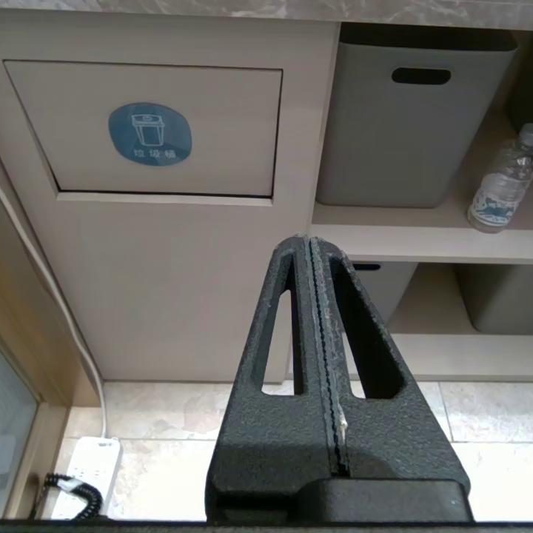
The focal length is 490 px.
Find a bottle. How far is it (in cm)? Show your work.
Pixel: (517, 163)
Opposite edges: (490, 167), (527, 188)
Apparent span = sqrt((527 - 490)**2 + (188 - 167)**2) = 43 px
Real span ~ 6.8 cm
Depth = focal length * real span / apparent span = 490 * 6.8 / 43 = 77.5 cm
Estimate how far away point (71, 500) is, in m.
0.937
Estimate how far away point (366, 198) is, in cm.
84.8
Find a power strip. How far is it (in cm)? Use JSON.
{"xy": [96, 456], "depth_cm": 99.9}
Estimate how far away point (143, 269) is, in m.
0.804
